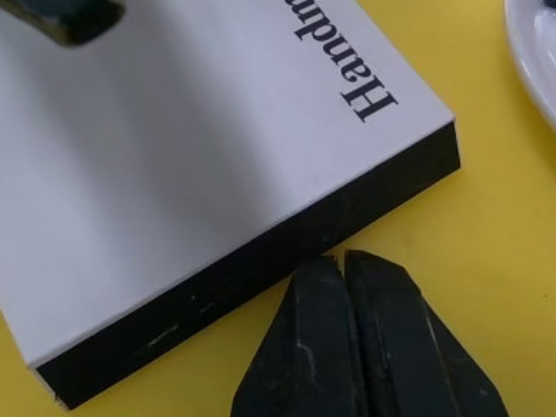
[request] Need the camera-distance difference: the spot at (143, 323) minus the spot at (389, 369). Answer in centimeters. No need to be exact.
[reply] approx. 2 cm
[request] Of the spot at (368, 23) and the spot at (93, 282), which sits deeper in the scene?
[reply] the spot at (368, 23)
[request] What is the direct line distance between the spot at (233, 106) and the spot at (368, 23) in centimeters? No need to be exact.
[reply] approx. 3 cm
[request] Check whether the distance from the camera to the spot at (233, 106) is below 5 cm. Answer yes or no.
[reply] no
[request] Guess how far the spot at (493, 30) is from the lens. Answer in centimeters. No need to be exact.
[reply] approx. 13 cm
